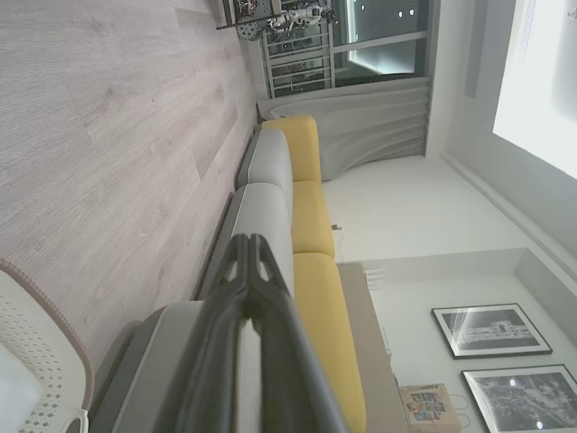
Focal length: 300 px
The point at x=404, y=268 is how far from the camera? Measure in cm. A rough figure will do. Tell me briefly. The point at x=404, y=268 lies at roughly 255 cm from the camera.
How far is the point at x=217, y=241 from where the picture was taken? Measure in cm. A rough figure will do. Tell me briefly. The camera is separated from the point at x=217, y=241 by 152 cm.
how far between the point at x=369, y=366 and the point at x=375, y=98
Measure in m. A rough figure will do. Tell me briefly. As the crow flies, the point at x=369, y=366 to the point at x=375, y=98 is 2.89 m.
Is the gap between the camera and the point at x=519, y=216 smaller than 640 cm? Yes.
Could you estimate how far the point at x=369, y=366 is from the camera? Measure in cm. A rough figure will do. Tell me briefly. Relative to the camera, the point at x=369, y=366 sits at a depth of 175 cm.
